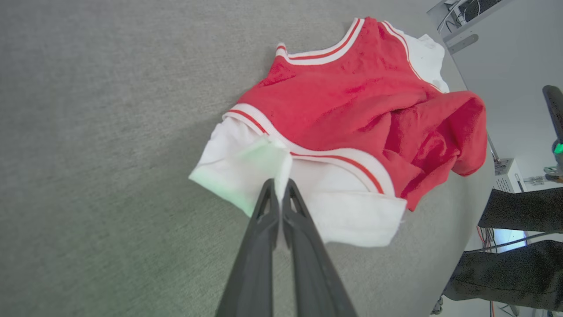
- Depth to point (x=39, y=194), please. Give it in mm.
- 114mm.
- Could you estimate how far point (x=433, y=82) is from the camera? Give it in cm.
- 35.2cm.
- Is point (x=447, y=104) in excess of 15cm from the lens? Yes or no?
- Yes.
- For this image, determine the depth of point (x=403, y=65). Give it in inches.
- 12.4in.
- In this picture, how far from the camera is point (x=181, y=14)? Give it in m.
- 0.188m.
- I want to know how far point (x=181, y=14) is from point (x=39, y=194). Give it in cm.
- 16.9cm.
